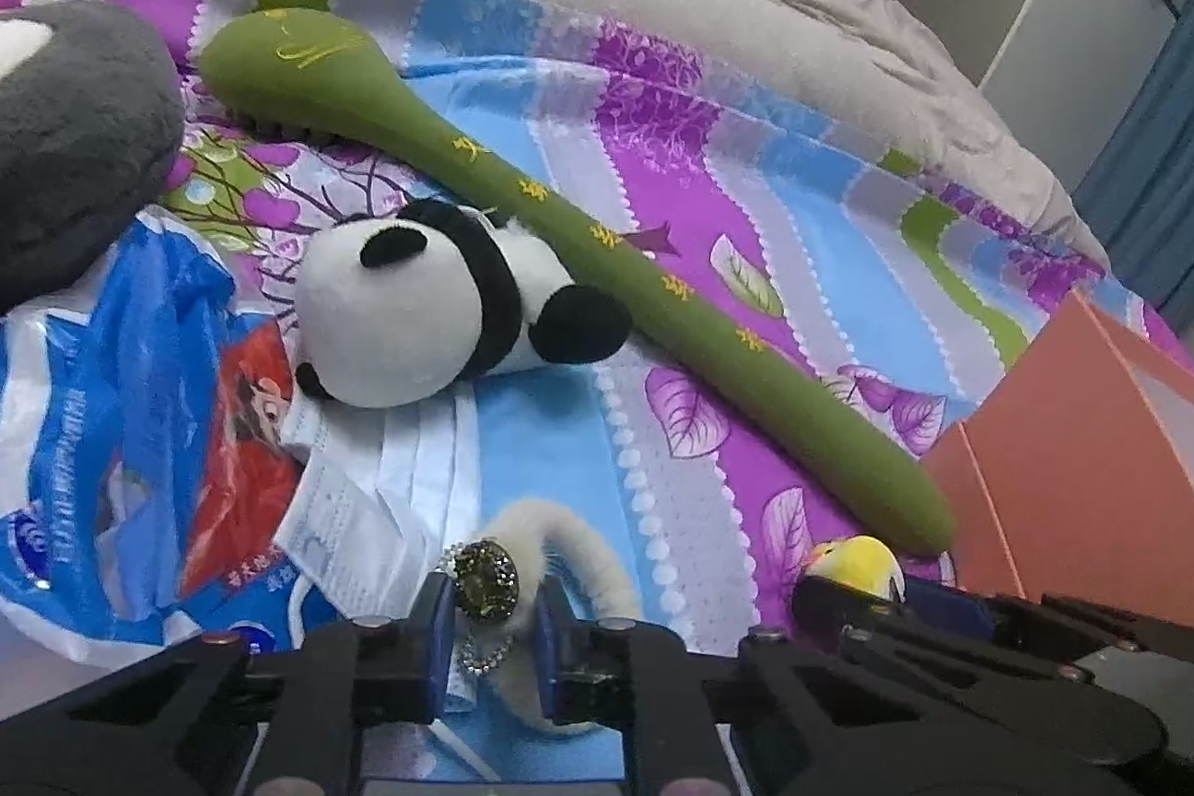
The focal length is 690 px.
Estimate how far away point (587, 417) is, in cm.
24.3
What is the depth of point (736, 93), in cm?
41.5
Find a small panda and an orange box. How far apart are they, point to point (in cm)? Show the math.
Small panda: pixel (421, 299), depth ≈ 19.4 cm
Orange box: pixel (1086, 482), depth ≈ 18.7 cm
Offset across the image ≈ 25.0 cm
Depth offset = 19.4 - 18.7 = 0.7 cm
Straight-line distance = √(offset across the image² + depth offset²) = √(25.0² + 0.7²) = 25.0 cm
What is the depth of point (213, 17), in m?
0.341
